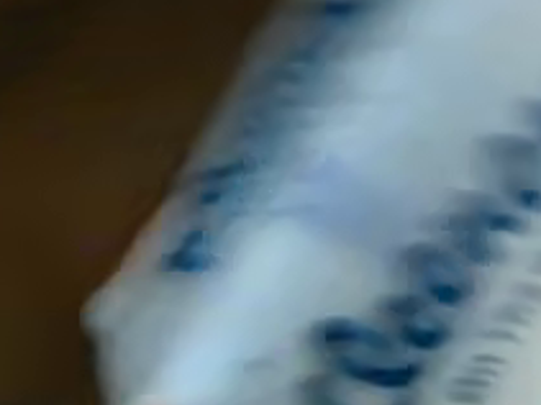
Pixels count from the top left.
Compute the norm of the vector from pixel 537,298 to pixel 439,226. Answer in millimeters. roughly 12 millimeters
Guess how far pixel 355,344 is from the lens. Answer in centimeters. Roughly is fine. roughly 7 centimeters
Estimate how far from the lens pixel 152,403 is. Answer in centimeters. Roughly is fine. roughly 7 centimeters
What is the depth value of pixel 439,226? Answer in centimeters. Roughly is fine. roughly 7 centimeters
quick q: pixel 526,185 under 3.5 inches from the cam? yes
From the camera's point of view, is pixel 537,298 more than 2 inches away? yes
